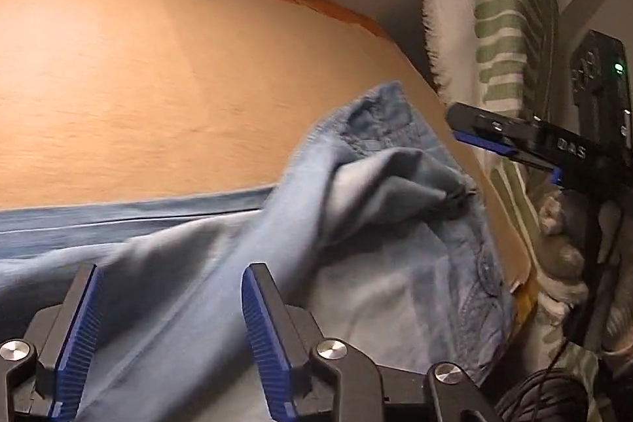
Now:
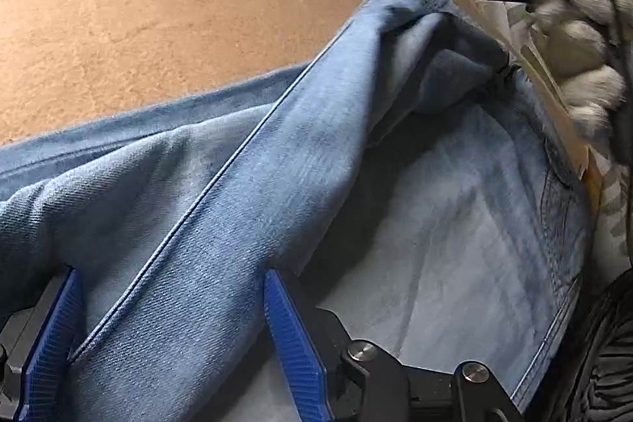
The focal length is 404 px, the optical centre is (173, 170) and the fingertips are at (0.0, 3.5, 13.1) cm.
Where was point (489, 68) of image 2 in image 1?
[442, 193]
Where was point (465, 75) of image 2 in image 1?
[416, 197]
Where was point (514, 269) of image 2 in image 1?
[425, 347]
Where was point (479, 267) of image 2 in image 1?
[396, 340]
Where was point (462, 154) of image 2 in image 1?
[403, 258]
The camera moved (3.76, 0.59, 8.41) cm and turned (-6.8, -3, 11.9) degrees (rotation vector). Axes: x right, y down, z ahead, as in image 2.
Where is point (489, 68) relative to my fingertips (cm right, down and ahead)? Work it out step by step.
In image 1: (442, 193)
Lens distortion: too large to triangulate
Depth ≈ 21.6 cm
Right of the camera ≈ 22.6 cm
Down from the camera ≈ -7.3 cm
Offset = (right, down, depth) - fingertips = (22.6, -7.3, 21.6) - (0.0, 3.5, 13.1) = (22.6, -10.8, 8.5) cm
Is that point where the fingertips would close? no
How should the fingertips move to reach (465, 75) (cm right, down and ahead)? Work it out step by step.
In image 1: (416, 197)
Lens distortion: too large to triangulate
Depth ≈ 20.0 cm
Right of the camera ≈ 18.3 cm
Down from the camera ≈ -6.0 cm
Offset = (right, down, depth) - fingertips = (18.3, -6.0, 20.0) - (0.0, 3.5, 13.1) = (18.3, -9.5, 6.9) cm
Is that point where the fingertips would close? no
